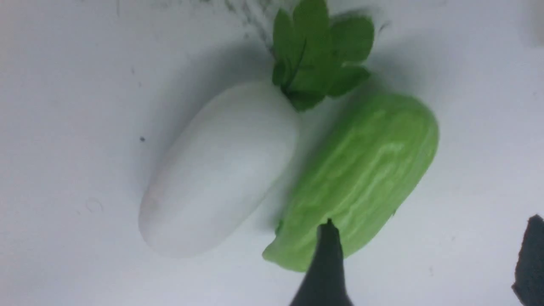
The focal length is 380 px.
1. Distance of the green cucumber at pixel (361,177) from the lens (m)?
0.189
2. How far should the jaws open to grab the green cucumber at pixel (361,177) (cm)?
5.0
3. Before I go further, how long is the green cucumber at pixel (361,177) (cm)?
11.3
